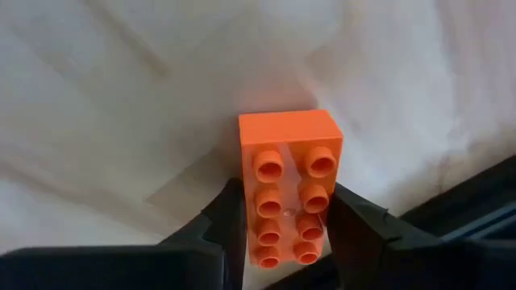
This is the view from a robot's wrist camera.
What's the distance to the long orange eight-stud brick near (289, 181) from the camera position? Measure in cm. 9.0 cm.
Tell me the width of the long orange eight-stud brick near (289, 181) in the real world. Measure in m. 0.031 m.
